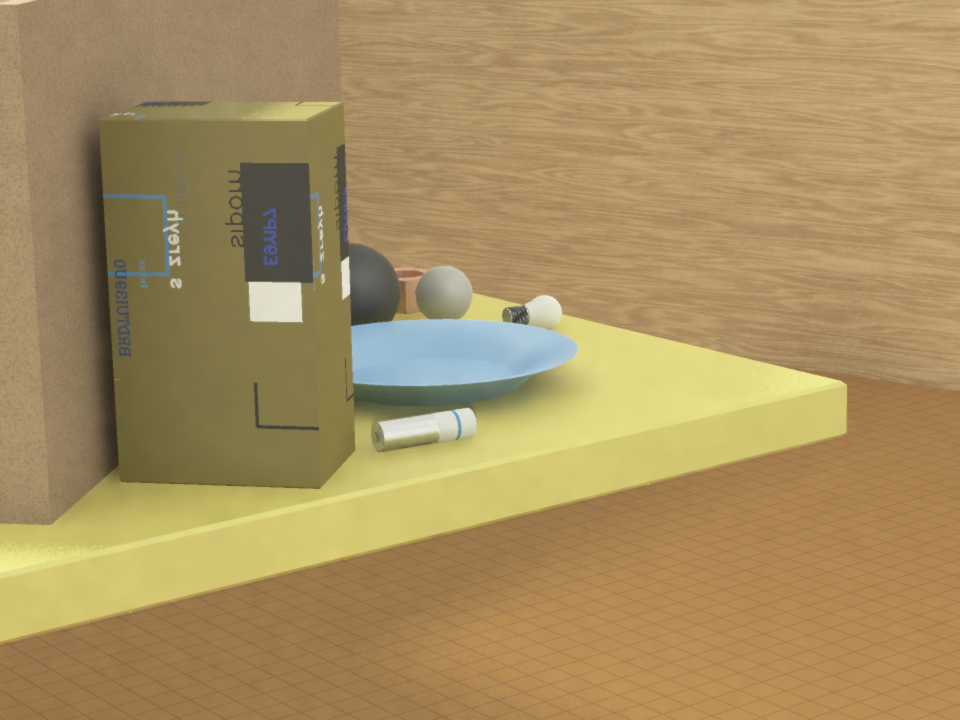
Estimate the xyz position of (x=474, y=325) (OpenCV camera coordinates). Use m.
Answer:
(-0.003, -0.019, 1.274)

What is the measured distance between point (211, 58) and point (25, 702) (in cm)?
212.8

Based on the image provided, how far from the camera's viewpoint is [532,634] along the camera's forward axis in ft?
11.195

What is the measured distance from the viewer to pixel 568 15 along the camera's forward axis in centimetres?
520.6

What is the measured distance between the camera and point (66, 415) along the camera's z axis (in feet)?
3.268

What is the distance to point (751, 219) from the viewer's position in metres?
5.024

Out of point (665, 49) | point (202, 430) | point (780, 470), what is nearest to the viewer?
point (202, 430)

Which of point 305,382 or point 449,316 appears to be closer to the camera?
point 305,382

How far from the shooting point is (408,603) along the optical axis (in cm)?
356.0

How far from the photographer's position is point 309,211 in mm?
995

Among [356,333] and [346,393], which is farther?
[356,333]

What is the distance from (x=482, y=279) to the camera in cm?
550.1

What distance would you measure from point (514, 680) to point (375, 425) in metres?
2.193

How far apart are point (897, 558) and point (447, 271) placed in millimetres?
2508

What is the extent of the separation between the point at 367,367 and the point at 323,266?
22.2 centimetres

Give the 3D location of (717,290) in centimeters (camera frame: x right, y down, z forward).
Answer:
(52.9, -15.5, 511.2)

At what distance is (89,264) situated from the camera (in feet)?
3.357
